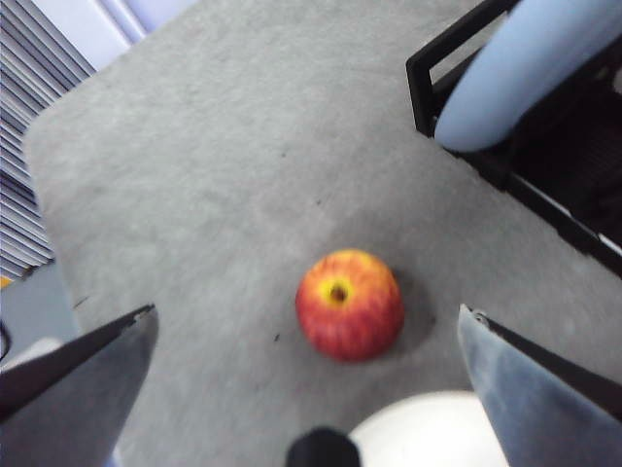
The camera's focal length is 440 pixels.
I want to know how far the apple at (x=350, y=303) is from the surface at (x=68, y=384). It comes to 7.7 inches.
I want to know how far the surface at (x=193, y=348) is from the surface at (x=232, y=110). It comes to 10.1 inches.
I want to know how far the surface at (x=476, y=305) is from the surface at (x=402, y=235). It comes to 3.0 inches.
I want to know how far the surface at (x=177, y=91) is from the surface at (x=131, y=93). It comes to 2.8 inches.
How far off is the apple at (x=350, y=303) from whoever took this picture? Close to 10.6 inches.
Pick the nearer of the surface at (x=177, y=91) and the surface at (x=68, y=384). The surface at (x=68, y=384), I think.
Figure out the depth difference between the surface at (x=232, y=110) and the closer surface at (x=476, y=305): 6.8 inches.
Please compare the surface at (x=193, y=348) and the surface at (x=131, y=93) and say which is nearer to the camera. The surface at (x=193, y=348) is closer to the camera.
